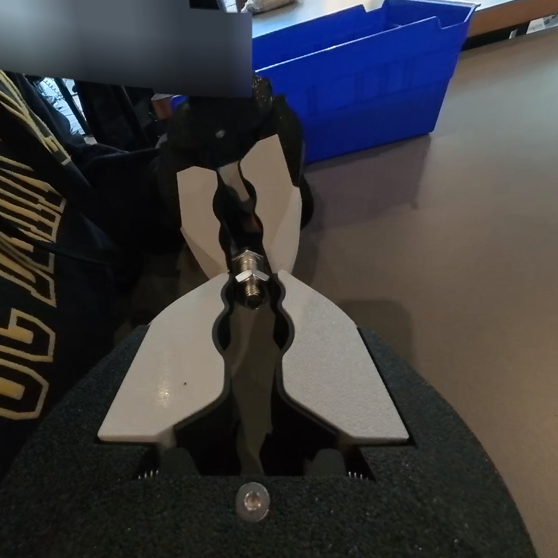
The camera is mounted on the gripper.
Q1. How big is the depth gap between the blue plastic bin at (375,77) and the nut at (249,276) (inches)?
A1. Roughly 7.1 inches.

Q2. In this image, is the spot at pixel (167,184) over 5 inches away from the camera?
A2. yes

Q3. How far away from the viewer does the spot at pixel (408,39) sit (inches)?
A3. Looks like 11.4 inches.

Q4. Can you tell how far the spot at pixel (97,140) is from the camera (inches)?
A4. Looks like 36.0 inches.

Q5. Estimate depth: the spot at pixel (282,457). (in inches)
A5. Estimated at 5.6 inches.

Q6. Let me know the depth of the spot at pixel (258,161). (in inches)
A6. Roughly 6.9 inches.

